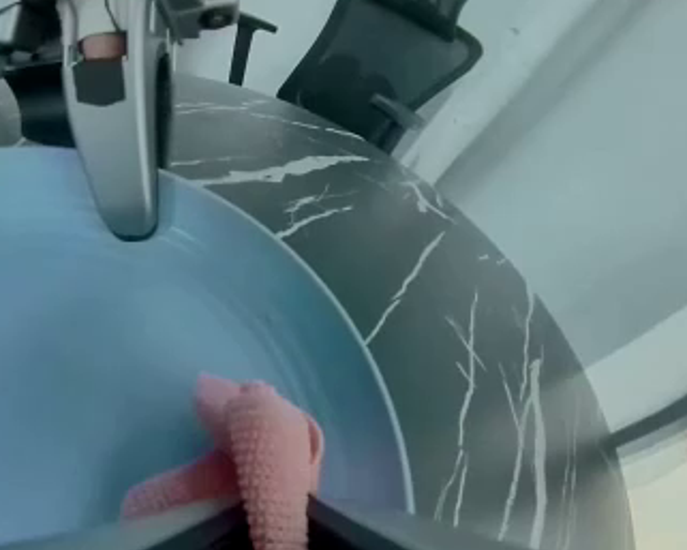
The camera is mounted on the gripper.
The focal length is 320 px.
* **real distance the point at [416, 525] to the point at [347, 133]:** 49cm
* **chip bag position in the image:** not visible
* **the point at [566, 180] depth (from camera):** 91cm
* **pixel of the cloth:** [264, 495]
